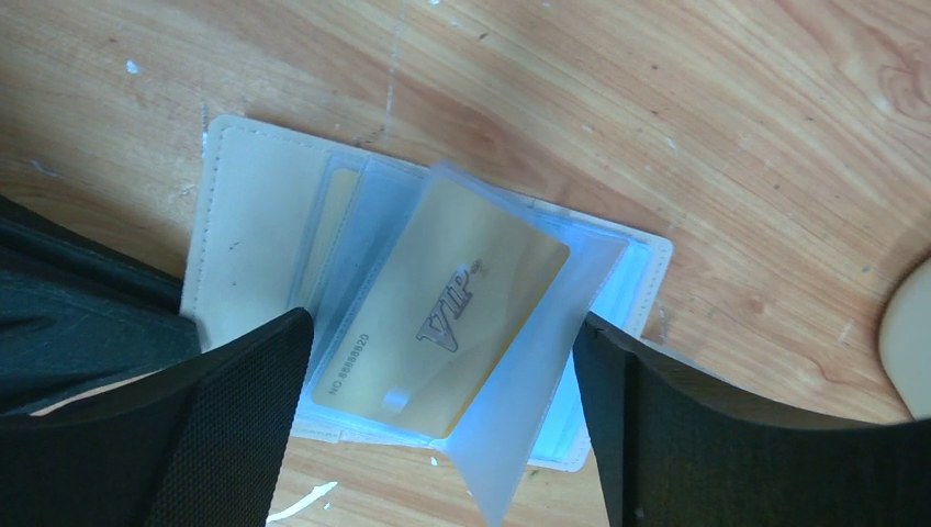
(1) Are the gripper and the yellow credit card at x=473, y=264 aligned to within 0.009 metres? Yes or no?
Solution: No.
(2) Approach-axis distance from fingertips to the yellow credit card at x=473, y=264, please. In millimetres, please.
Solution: 9 millimetres in the pointing direction.
